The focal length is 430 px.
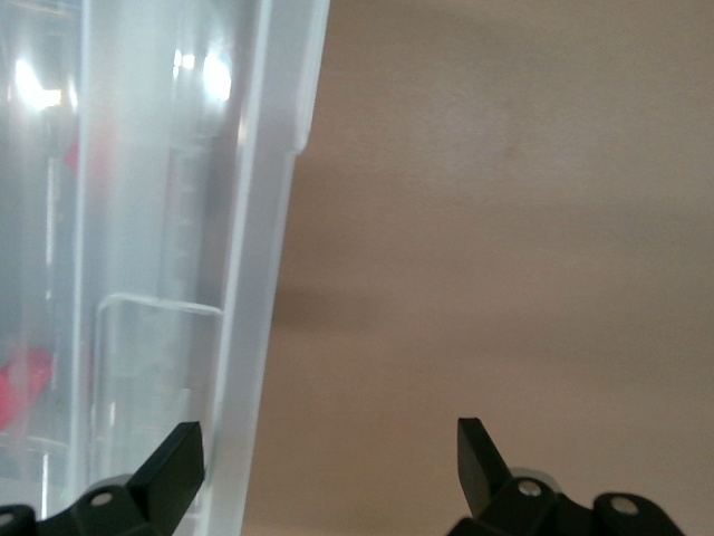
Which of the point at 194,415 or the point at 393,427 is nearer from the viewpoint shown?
the point at 194,415

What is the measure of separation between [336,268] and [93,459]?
211mm

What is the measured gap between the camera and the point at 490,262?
31.9cm

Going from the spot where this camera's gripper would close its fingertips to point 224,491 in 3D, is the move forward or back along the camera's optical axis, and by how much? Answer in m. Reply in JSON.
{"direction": "forward", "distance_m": 0.026}

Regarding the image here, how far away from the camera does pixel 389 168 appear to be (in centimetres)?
29.8

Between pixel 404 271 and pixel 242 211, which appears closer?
pixel 242 211

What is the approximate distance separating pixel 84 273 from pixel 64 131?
89mm

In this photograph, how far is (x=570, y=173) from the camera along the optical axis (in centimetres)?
30.4

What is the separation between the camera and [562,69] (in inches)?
11.24

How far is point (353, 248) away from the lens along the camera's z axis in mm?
311

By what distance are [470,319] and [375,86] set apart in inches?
7.14

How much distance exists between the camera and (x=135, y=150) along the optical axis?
10.48 inches

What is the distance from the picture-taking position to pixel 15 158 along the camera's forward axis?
0.858ft

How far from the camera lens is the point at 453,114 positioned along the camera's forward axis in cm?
29.0

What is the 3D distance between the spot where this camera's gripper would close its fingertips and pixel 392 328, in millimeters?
170

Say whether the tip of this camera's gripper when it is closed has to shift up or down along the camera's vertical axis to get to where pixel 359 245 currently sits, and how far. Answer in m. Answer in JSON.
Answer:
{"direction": "up", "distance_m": 0.077}

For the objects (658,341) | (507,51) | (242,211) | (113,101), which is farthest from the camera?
(658,341)

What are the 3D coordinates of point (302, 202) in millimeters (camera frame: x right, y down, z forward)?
(-40, -47, 301)

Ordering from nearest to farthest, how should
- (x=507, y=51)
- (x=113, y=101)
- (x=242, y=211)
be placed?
(x=242, y=211), (x=113, y=101), (x=507, y=51)

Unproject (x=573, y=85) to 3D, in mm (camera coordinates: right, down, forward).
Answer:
(144, -124, 288)

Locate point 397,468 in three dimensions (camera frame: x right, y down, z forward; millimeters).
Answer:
(32, 166, 360)

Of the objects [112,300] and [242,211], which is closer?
[242,211]

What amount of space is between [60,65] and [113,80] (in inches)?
1.21

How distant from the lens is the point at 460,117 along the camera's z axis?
0.29m

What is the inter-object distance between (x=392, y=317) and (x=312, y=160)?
128 mm

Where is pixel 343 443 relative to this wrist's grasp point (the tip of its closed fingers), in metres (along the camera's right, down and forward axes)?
(-0.003, 0.082, 0.188)

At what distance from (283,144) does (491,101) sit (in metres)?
0.18
